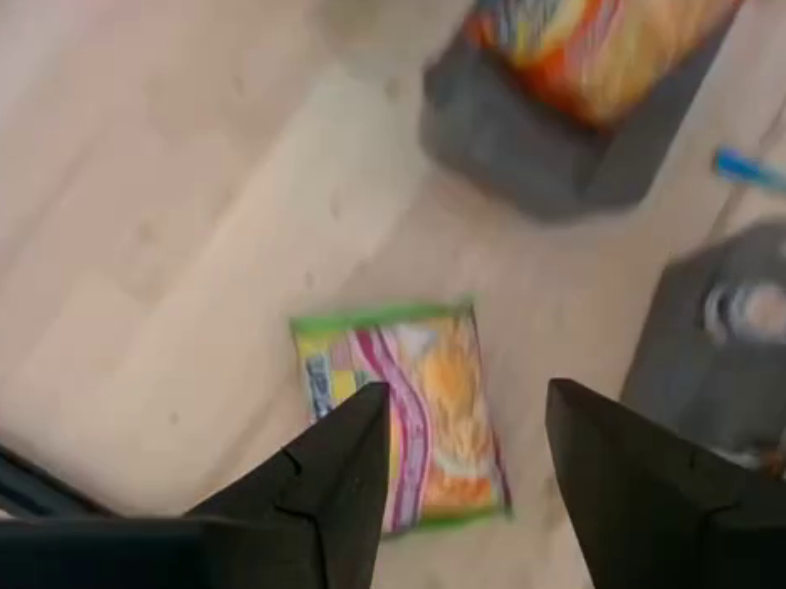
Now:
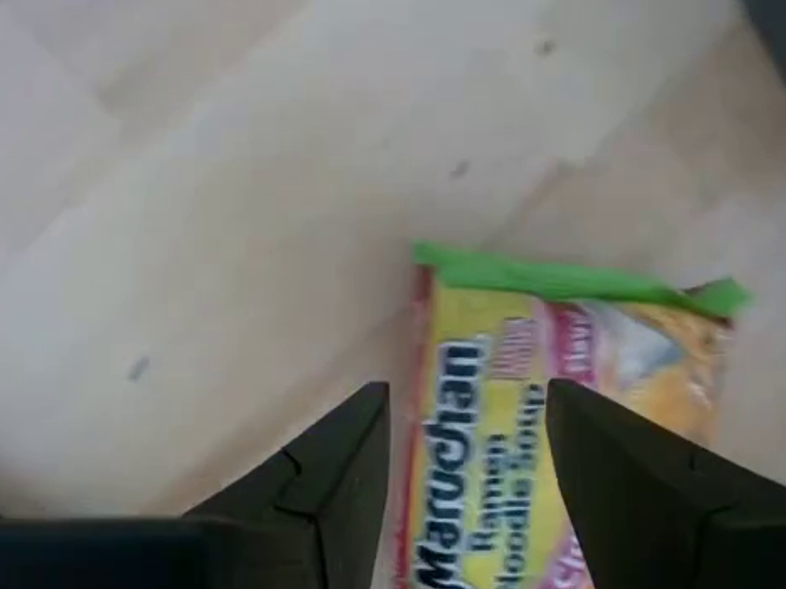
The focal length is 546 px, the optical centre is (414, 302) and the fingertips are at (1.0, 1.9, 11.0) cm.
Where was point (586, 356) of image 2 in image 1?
[386, 350]
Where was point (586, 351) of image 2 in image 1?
[385, 347]
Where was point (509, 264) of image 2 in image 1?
[335, 316]
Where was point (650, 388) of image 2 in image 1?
[429, 358]
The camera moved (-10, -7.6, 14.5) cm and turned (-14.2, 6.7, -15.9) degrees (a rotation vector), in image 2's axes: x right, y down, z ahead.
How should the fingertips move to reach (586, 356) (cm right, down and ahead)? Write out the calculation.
Same point in image 1: (386, 350)
Lens distortion: small
Without the rotation = (386, 350) rotated by (14.2, -6.7, 15.9) degrees = (328, 196)
Disparity in x = 328 - 586 = -258 px
Pixels from centre = 328 - 414 = -86 px
Depth = (focal length * move right - pixels from centre * move ahead) / disparity = (546 * (-10) - (-86) * 14.5) / (-258) = (-5460 - (-1247)) / (-258) = -4213 / (-258) = 16.3 cm
Right of the camera = (x - centre x) * depth / focal length = (586 - 414) * 16.3 / 546 = 5.1 cm
Down from the camera = (y - centre y) * depth / focal length = (356 - 302) * 16.3 / 546 = 1.6 cm
Offset = (right, down, depth) - fingertips = (5.1, 1.6, 16.3) - (1.0, 1.9, 11.0) = (4.1, -0.3, 5.3) cm
Between the fingers? no
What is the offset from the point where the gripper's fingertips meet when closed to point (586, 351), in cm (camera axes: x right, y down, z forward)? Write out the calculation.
Same point in image 1: (385, 347)
Lens distortion: small
Without the rotation = (385, 347) rotated by (14.2, -6.7, 15.9) degrees = (328, 193)
Disparity in x = 328 - 586 = -258 px
Pixels from centre = 328 - 414 = -86 px
Depth = (focal length * move right - pixels from centre * move ahead) / disparity = (546 * (-10) - (-86) * 14.5) / (-258) = (-5460 - (-1247)) / (-258) = -4213 / (-258) = 16.3 cm
Right of the camera = (x - centre x) * depth / focal length = (586 - 414) * 16.3 / 546 = 5.1 cm
Down from the camera = (y - centre y) * depth / focal length = (351 - 302) * 16.3 / 546 = 1.5 cm
Offset = (right, down, depth) - fingertips = (5.1, 1.5, 16.3) - (1.0, 1.9, 11.0) = (4.1, -0.4, 5.3) cm
Between the fingers? no
